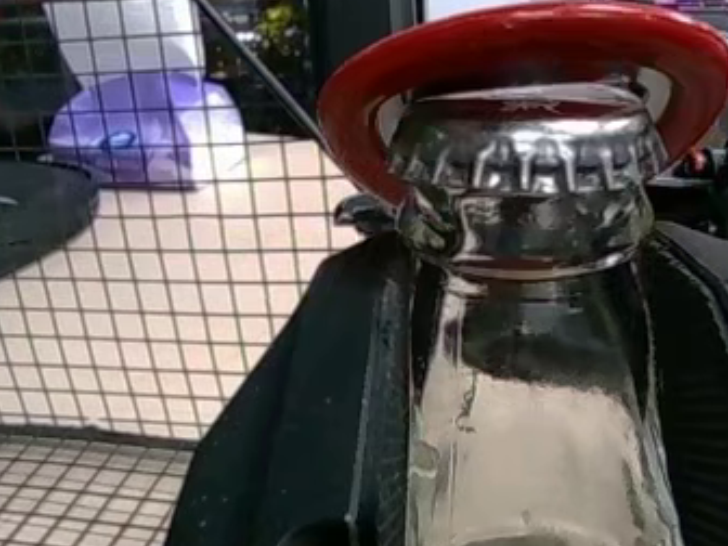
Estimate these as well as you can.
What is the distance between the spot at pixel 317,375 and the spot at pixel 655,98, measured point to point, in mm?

41

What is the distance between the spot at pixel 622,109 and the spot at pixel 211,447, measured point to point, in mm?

45

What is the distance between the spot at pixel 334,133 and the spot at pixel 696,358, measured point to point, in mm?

40

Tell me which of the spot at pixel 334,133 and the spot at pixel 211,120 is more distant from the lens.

spot at pixel 211,120

